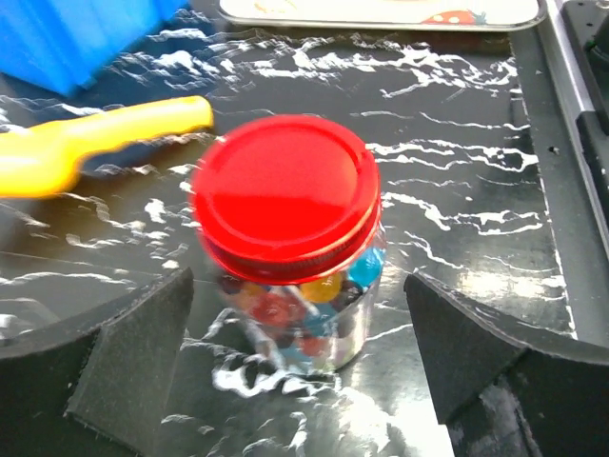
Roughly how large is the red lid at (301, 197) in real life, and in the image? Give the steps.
Actual size ≈ 6.0 cm
Opposite edges: (195, 208), (378, 190)
Size in pixels = √((378 - 195)² + (208 - 190)²) = 184 px
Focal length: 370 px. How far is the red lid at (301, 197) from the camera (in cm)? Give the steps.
Distance = focal length × actual size / size in pixels = 370 × 6.0 / 184 = 12.1 cm
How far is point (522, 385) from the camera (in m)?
0.07
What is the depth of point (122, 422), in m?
0.09
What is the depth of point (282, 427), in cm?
19.7
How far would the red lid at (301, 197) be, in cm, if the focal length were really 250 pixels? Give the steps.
Distance = focal length × actual size / size in pixels = 250 × 6.0 / 184 = 8.2 cm
